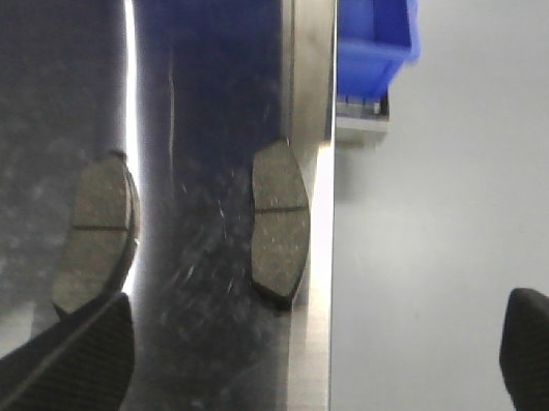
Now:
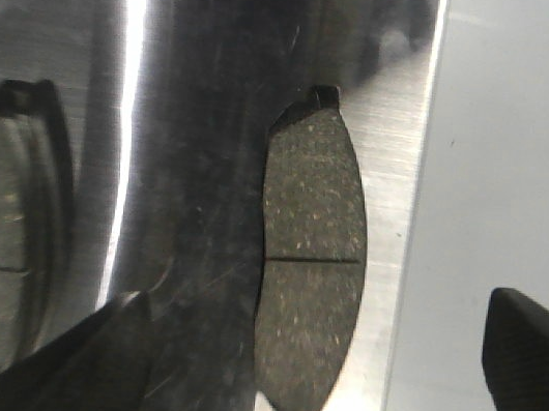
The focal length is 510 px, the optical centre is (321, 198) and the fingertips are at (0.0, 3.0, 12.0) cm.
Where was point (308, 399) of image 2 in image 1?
[283, 281]
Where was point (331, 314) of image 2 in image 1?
[292, 234]
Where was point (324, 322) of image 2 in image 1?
[289, 239]
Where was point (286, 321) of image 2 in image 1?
[268, 241]
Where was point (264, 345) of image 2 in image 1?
[257, 255]
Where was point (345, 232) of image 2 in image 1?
[296, 193]
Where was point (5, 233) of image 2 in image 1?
[117, 209]
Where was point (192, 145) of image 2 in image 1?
[213, 171]
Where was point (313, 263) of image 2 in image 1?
[280, 210]
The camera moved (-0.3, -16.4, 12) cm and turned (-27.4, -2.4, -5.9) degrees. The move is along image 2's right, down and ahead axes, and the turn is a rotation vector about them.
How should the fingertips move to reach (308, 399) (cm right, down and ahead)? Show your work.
In image 1: (283, 281)
Lens distortion: small
With the camera's turn undone = (283, 281) rotated by (27.4, 2.4, 5.9) degrees = (308, 28)
Disparity in y = 28 - 399 = -371 px
Pixels from centre = 28 - 198 = -170 px
Depth = (focal length * move down - pixels from centre * move ahead) / disparity = (510 * (-16.4) - (-170) * 12) / (-371) = (-8364 - (-2040)) / (-371) = -6324 / (-371) = 17.0 cm
Right of the camera = (x - centre x) * depth / focal length = (308 - 321) * 17.0 / 510 = -0.4 cm
Down from the camera = (y - centre y) * depth / focal length = (399 - 198) * 17.0 / 510 = 6.7 cm
From the fingertips = (right, down, depth) - fingertips = (-0.4, 6.7, 17.0) - (0.0, 3.0, 12.0) = (-0.4, 3.7, 5.0) cm
Between the fingers? no
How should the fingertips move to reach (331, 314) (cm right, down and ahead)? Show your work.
In image 1: (292, 234)
Lens distortion: small
With the camera's turn undone = (292, 234) rotated by (27.4, 2.4, 5.9) degrees = (322, -24)
Disparity in y = -24 - 314 = -338 px
Pixels from centre = -24 - 198 = -222 px
Depth = (focal length * move down - pixels from centre * move ahead) / disparity = (510 * (-16.4) - (-222) * 12) / (-338) = (-8364 - (-2664)) / (-338) = -5700 / (-338) = 16.9 cm
Right of the camera = (x - centre x) * depth / focal length = (331 - 321) * 16.9 / 510 = 0.3 cm
Down from the camera = (y - centre y) * depth / focal length = (314 - 198) * 16.9 / 510 = 3.8 cm
From the fingertips = (right, down, depth) - fingertips = (0.3, 3.8, 16.9) - (0.0, 3.0, 12.0) = (0.3, 0.8, 4.9) cm
Between the fingers? no
